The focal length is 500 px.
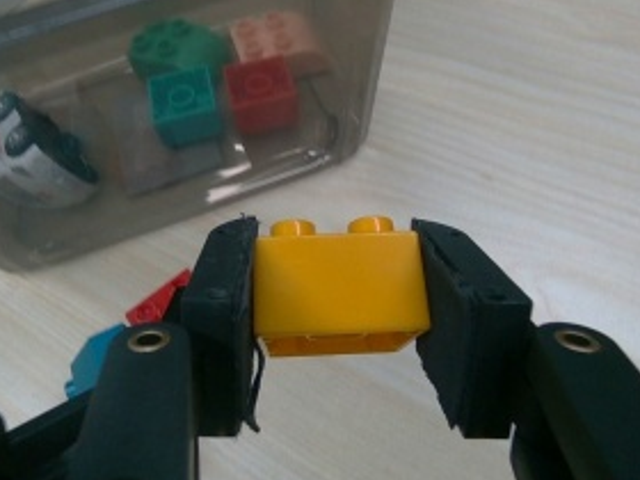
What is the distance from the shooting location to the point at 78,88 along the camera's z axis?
0.14m

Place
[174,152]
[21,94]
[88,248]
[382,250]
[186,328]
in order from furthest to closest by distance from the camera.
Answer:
1. [88,248]
2. [174,152]
3. [21,94]
4. [382,250]
5. [186,328]

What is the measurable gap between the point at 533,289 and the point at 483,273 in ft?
0.48

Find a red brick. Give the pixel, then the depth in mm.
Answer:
(261, 92), 176 mm

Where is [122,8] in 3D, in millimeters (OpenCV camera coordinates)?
(-49, -57, 117)

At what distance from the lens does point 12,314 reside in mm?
219

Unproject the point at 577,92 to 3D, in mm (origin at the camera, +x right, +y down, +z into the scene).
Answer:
(133, -76, 261)

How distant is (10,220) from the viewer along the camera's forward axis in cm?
18.7

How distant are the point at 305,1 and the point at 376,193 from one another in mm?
107

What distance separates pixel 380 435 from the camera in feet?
0.62

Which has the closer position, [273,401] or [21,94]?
[21,94]

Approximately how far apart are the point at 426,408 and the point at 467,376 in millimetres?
124

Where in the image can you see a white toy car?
[24, 158]

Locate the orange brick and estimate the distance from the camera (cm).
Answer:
(339, 284), 9.3 cm

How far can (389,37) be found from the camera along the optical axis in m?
0.29

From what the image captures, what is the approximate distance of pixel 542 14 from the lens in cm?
29.1

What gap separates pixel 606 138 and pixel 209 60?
0.648ft

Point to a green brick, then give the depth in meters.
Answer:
(172, 49), 0.143 meters

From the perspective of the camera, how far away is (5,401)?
0.20 metres

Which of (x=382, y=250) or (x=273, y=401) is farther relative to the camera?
(x=273, y=401)

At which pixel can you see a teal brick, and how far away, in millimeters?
[184,108], 168 millimeters

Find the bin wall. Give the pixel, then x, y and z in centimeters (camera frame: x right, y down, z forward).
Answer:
[92,30], at (-5.7, -5.2, 11.9)

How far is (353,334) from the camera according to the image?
0.09 metres
